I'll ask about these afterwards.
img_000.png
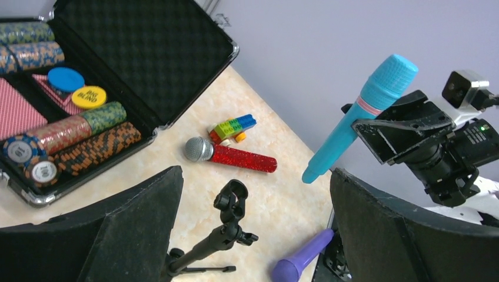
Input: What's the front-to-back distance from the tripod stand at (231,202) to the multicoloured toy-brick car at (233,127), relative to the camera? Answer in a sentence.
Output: My estimate is 31.0 centimetres.
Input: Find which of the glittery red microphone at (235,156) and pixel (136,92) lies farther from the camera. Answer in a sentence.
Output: That would be the glittery red microphone at (235,156).
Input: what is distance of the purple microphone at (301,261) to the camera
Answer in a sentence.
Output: Its depth is about 49.0 centimetres.
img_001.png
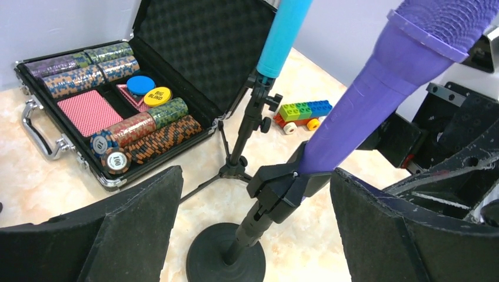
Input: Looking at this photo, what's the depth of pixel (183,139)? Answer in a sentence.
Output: It's 42.8 centimetres away.
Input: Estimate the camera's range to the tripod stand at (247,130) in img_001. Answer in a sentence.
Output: It's about 33.8 centimetres away.
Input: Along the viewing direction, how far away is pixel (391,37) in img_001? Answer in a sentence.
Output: The camera is 14.2 centimetres from pixel (391,37) in img_001.
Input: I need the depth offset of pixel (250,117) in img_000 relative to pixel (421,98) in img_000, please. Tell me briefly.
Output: Roughly 29.5 centimetres farther from the camera.
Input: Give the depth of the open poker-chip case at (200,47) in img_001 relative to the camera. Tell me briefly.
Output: 47.9 centimetres, roughly.
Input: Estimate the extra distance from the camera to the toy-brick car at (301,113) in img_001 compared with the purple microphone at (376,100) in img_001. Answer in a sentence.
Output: It's 37.1 centimetres farther away.
